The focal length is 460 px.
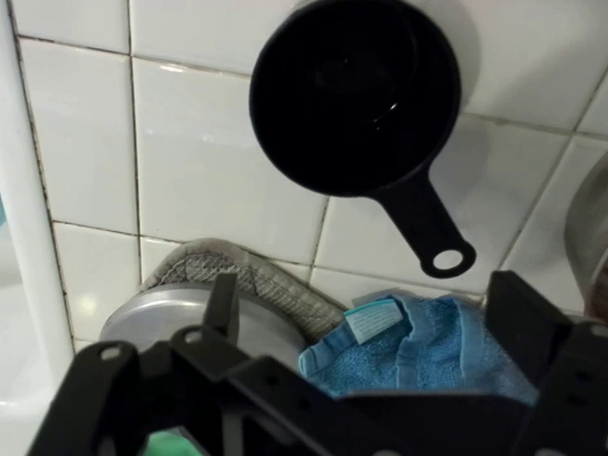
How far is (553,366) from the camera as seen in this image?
3.86 inches

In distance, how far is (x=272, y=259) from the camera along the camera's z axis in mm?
291

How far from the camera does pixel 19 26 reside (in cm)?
21.8

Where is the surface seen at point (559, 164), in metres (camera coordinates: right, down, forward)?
(0.130, -0.033, 0.246)

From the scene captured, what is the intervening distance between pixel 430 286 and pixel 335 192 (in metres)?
0.14

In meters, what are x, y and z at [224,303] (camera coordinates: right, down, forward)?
(-0.023, 0.022, 0.132)

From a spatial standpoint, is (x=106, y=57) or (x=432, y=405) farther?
(x=106, y=57)

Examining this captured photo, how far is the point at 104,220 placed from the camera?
0.922 ft

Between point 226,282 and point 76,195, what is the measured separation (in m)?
0.17

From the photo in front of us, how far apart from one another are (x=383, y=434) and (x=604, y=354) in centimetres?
6.3

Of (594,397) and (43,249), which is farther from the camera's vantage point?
(43,249)

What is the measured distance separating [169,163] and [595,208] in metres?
0.22

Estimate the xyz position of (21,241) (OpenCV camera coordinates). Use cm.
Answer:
(-18.4, 0.9, 29.2)

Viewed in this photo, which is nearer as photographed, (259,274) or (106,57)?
(106,57)

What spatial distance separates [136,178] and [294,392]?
20.7 cm

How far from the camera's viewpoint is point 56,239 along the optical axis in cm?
29.1

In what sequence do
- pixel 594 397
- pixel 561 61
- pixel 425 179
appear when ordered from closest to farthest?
pixel 594 397 < pixel 425 179 < pixel 561 61

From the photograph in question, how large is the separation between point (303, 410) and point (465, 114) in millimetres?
191

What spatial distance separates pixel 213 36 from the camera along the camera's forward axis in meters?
0.22

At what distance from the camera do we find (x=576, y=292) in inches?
11.52

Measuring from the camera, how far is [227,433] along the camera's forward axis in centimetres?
9.7

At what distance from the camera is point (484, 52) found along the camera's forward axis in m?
0.22

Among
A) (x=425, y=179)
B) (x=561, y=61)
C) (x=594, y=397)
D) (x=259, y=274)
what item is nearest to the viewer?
(x=594, y=397)
